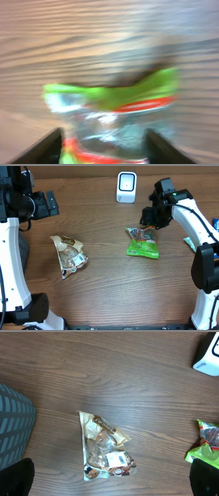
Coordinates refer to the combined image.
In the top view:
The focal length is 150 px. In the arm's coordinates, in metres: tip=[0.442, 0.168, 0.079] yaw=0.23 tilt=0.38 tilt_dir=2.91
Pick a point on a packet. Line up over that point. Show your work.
Packet: at (111, 113)
Spot straight below the gripper: (123, 101)
Offset right in the image: about -0.011 m
Offset up in the image: about -0.014 m
Image right, in the arm's axes = (cos(yaw), sin(yaw)) = (cos(0.23), sin(0.23)) = (0.974, 0.228)
Image up, in the arm's axes = (-sin(yaw), cos(yaw)) = (-0.228, 0.974)
Move = offset right * image right + offset up * image up = -0.011 * (0.974, 0.228) + (-0.014) * (-0.228, 0.974) = (-0.008, -0.016) m
Goal = tip + move = (0.442, 0.168) + (-0.008, -0.016) = (0.434, 0.152) m
Distance to move = sqrt((-0.008)^2 + (-0.016)^2) = 0.018 m
Already lined up (within 0.02 m)? 0.018 < 0.02, so yes
